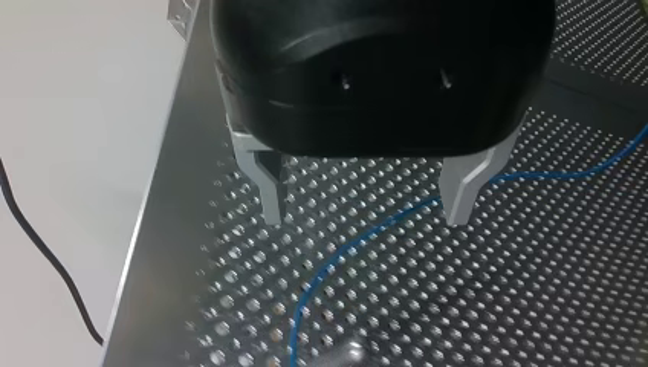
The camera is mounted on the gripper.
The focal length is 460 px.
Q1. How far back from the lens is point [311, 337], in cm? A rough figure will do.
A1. 36cm

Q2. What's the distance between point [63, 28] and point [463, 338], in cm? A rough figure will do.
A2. 45cm

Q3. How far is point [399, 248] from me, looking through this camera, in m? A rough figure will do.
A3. 0.43m

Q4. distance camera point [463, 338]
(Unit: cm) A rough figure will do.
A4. 41cm

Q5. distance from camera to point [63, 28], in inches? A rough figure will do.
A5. 17in

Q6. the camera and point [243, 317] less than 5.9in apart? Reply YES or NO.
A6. NO

